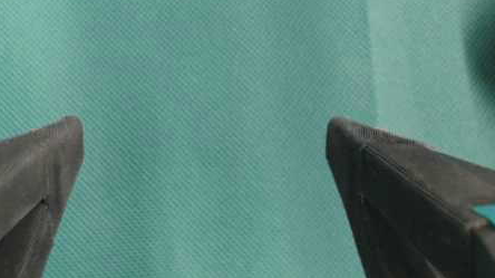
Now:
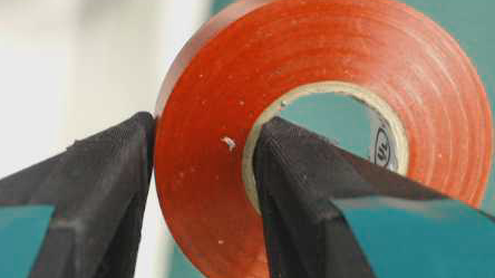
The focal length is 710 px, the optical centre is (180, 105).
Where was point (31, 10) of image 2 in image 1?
out of view
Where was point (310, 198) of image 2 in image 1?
on the gripper
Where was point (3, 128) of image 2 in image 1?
out of view
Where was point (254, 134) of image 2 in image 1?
moved
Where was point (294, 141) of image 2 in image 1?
on the gripper
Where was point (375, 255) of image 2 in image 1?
on the gripper
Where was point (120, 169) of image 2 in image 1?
on the gripper
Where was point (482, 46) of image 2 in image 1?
out of view
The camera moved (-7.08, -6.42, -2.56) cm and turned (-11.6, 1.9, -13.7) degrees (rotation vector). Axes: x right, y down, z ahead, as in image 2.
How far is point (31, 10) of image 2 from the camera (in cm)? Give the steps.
Match in image 1: out of view, so can't triangulate
Estimated depth ≈ 23.4 cm
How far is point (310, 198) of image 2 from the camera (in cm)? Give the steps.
Match in image 1: it moves with the camera, so can't triangulate
Estimated depth ≈ 9.3 cm
